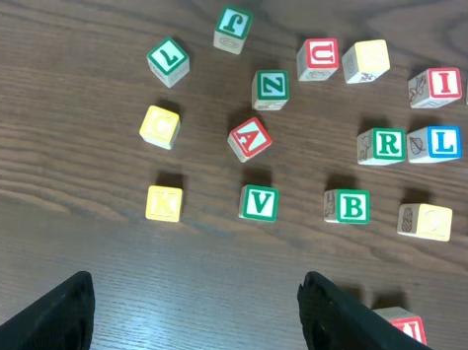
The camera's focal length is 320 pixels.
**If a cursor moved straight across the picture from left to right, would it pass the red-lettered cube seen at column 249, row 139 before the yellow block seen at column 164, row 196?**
no

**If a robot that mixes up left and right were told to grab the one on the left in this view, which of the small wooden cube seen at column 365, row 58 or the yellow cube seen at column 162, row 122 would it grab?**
the small wooden cube

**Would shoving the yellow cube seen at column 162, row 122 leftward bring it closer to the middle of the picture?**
no

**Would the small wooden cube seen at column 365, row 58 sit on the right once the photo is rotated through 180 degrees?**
no

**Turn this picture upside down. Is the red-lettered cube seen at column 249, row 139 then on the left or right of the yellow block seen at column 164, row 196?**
left

